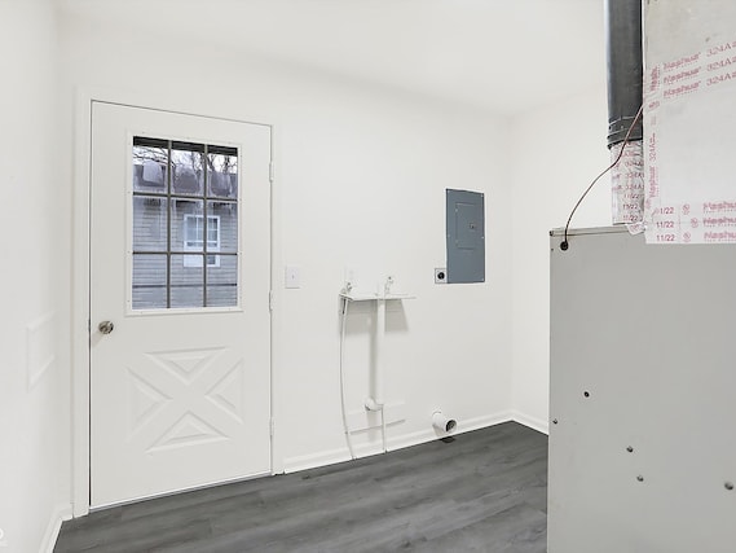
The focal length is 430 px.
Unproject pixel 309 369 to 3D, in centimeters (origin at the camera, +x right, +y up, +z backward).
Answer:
(-37, -59, -271)

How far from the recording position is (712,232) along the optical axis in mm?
684

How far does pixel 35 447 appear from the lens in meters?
1.77

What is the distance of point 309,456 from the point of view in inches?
106

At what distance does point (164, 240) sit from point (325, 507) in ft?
5.45

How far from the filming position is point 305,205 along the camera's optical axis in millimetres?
2673

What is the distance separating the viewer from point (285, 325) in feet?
8.63

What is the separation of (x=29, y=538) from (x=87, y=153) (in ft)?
5.56

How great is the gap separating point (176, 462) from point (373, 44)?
2.57 m

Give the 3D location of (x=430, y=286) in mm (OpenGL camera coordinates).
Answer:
(462, -76, -3136)

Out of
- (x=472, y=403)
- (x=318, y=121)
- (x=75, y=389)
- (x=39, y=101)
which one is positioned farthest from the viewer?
(x=472, y=403)

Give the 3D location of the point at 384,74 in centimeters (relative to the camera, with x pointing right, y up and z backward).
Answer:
(11, 131, -277)

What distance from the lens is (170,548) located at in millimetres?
1949

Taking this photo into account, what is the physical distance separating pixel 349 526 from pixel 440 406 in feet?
4.23

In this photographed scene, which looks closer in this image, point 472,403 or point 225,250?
point 225,250

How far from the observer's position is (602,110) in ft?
9.37

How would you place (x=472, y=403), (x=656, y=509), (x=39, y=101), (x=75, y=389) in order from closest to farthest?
(x=656, y=509) < (x=39, y=101) < (x=75, y=389) < (x=472, y=403)

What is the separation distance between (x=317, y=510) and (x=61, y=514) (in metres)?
1.25

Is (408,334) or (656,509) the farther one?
(408,334)

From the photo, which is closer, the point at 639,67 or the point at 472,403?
the point at 639,67

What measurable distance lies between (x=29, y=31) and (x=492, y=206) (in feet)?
9.59

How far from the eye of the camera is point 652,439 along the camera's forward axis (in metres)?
0.85

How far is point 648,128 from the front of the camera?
788mm
